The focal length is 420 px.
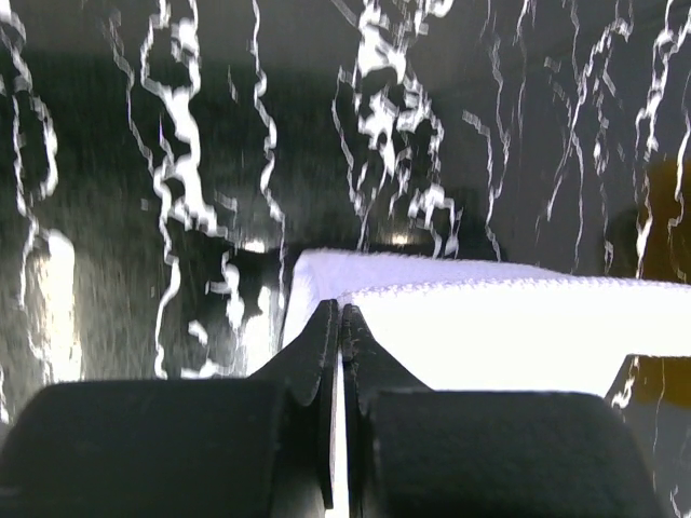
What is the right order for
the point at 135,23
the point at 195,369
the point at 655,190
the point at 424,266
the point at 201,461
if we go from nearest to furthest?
the point at 201,461, the point at 135,23, the point at 195,369, the point at 424,266, the point at 655,190

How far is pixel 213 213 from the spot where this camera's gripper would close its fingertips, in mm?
86

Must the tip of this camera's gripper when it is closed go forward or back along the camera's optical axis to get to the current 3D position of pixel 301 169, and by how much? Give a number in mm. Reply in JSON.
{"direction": "forward", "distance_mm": 58}

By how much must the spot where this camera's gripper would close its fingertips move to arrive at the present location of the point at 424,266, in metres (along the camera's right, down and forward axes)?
(0.044, -0.018, 0.081)

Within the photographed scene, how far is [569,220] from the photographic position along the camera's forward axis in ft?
0.924

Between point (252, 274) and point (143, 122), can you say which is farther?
point (252, 274)

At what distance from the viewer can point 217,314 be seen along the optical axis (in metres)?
0.201

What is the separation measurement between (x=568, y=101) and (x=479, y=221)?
0.331 feet

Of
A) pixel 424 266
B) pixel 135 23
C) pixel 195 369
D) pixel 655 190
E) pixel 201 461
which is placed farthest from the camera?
pixel 655 190

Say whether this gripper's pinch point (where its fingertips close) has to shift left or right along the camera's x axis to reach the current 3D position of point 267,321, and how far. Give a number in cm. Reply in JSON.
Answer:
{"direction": "left", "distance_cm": 3.8}

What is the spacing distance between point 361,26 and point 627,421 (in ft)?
1.168

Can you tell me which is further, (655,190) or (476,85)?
(655,190)

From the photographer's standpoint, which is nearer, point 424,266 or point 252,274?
point 252,274

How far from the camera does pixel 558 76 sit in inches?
10.28

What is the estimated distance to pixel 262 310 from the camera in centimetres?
20.9

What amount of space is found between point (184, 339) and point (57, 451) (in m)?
0.177

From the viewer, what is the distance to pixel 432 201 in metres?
0.238

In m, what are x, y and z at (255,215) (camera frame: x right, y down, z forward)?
(-0.044, -0.023, 0.201)

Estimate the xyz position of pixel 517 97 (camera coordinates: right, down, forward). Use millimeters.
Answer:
(103, -100, 251)

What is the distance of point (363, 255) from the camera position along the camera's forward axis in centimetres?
22.4

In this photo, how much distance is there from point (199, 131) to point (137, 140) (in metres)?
0.026

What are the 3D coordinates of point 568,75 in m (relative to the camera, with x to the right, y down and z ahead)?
(0.140, -0.119, 0.264)

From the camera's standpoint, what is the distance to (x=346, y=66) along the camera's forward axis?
209 millimetres

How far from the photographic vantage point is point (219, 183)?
0.635 ft

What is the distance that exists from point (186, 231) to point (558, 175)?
230 mm

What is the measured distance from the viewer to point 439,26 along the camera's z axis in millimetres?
225

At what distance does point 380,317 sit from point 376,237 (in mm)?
83
